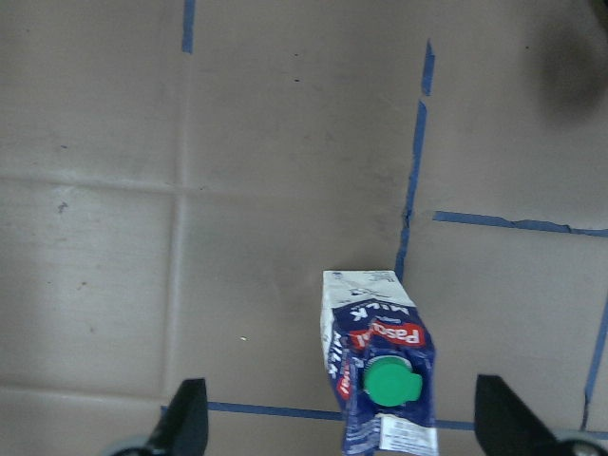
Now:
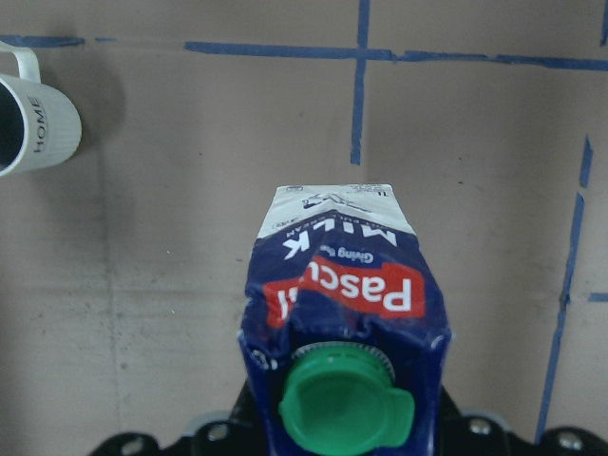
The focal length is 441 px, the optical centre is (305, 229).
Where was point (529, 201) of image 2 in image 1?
[368, 106]
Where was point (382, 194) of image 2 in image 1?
moved
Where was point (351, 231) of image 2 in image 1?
moved
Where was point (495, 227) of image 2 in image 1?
[333, 131]
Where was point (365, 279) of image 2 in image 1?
moved
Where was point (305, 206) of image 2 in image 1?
moved
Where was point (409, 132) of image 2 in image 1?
[243, 22]
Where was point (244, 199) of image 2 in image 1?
[72, 80]
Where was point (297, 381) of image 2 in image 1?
moved
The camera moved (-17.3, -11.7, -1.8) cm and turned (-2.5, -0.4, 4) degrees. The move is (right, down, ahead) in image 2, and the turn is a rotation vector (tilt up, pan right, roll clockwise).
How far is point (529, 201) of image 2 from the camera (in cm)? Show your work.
Same point in image 1: (368, 106)
Lens distortion: small
Corrected for the turn = (368, 106) rotated by (2.5, 0.4, -4) degrees = (362, 81)
Shift in x = 362 - 529 = -167 px
Pixels from centre = 362 - 305 = 57 px
Depth = (focal length · move right - pixels from centre · move ahead) / shift = (441 · (-17.3) - 57 · (-1.8)) / (-167) = (-7629.3 - (-102.6)) / (-167) = -7526.7 / (-167) = 45.1 cm
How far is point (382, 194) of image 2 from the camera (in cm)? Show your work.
Same point in image 1: it moved, so can't triangulate
Estimated depth ≈ 24.5 cm
